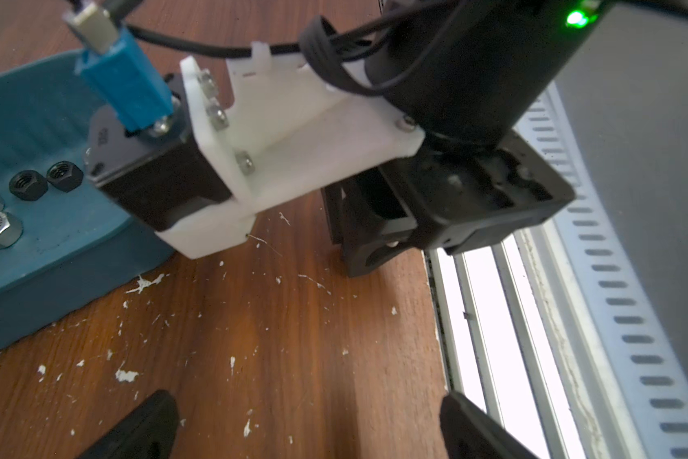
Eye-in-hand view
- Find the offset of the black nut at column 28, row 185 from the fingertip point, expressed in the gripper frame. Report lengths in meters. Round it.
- To get to the black nut at column 28, row 185: 0.22m left, 0.03m up and 0.15m forward.
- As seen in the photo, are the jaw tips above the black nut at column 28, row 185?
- No.
